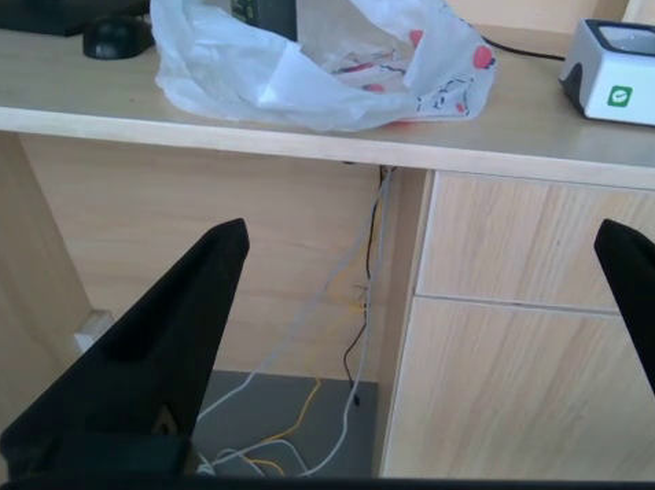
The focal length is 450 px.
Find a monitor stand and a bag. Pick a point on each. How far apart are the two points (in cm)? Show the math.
Monitor stand: pixel (55, 15), depth ≈ 49.7 cm
Bag: pixel (390, 63), depth ≈ 45.7 cm
Offset in the image plane ≈ 38.3 cm
Depth offset = 49.7 − 45.7 = 4.0 cm
Straight-line distance = √(offset in the image plane² + depth offset²) = √(38.3² + 4.0²) = 38.5 cm
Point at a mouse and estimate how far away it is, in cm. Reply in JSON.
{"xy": [116, 39], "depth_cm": 41.7}
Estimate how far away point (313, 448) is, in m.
1.050
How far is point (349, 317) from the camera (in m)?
1.046
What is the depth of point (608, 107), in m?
0.387
